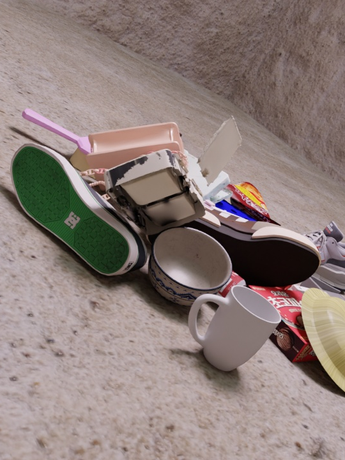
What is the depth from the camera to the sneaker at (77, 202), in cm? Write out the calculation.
Edge pixels: (18, 149), (138, 269)
True size parallel to the image plane ~ 22.9 cm
Size in pixels = sqrt((138 - 18)**2 + (269 - 149)**2) = 170 px
Focal length ~ 590 px
Depth = focal length * true size / size in pixels = 590 * 22.9 / 170 = 79.5 cm
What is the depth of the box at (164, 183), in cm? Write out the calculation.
Edge pixels: (107, 193), (241, 137)
True size parallel to the image plane ~ 19.2 cm
Size in pixels = sqrt((241 - 107)**2 + (193 - 137)**2) = 145 px
Depth = focal length * true size / size in pixels = 590 * 19.2 / 145 = 78.1 cm
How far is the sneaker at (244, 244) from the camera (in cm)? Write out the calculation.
Edge pixels: (184, 225), (318, 267)
True size parallel to the image plane ~ 23.2 cm
Size in pixels = sqrt((318 - 184)**2 + (267 - 225)**2) = 140 px
Depth = focal length * true size / size in pixels = 590 * 23.2 / 140 = 97.8 cm
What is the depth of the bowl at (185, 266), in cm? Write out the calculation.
Edge pixels: (148, 266), (231, 266)
True size parallel to the image plane ~ 11.5 cm
Size in pixels = 231 - 148 = 83 px
Depth = focal length * true size / size in pixels = 590 * 11.5 / 83 = 81.7 cm
